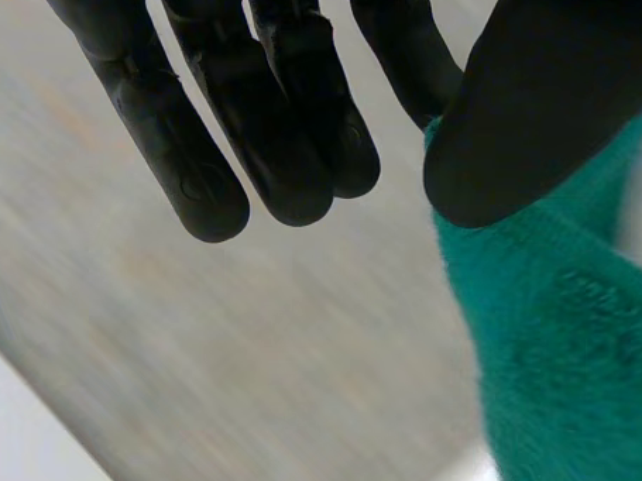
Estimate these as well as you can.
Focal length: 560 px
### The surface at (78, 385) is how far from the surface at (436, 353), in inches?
15.7 inches

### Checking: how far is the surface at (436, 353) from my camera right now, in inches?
24.4 inches

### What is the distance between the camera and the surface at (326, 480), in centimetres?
61.6 centimetres

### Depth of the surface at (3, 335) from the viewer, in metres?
0.640 metres

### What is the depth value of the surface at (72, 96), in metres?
0.645 metres

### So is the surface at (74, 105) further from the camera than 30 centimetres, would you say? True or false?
true

